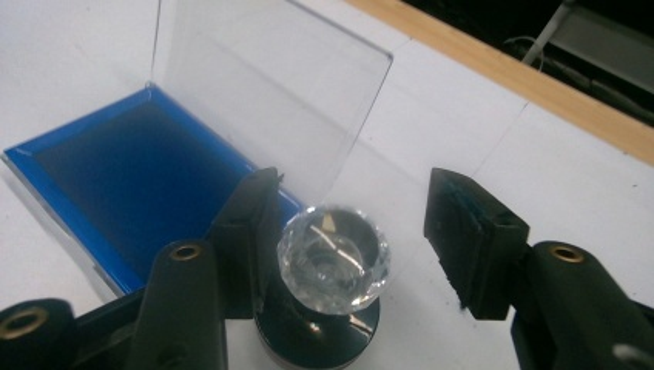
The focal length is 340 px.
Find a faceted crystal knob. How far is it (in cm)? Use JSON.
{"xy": [332, 248], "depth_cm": 10.3}
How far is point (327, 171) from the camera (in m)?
0.167
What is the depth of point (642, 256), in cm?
20.2
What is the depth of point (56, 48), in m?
0.243
